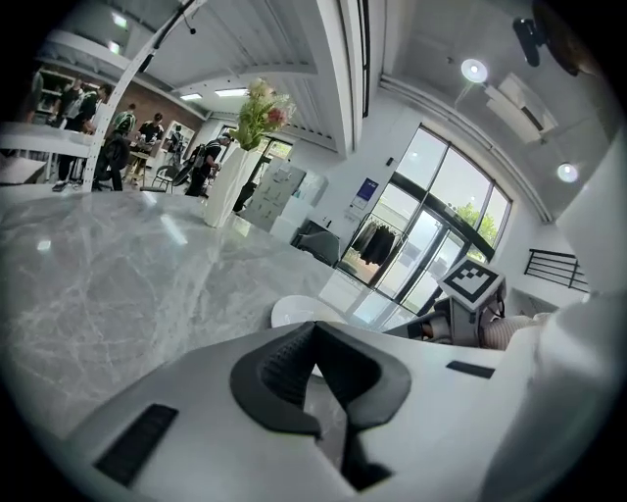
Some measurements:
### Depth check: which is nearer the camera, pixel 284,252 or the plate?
The plate

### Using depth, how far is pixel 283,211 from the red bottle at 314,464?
No red bottle in view

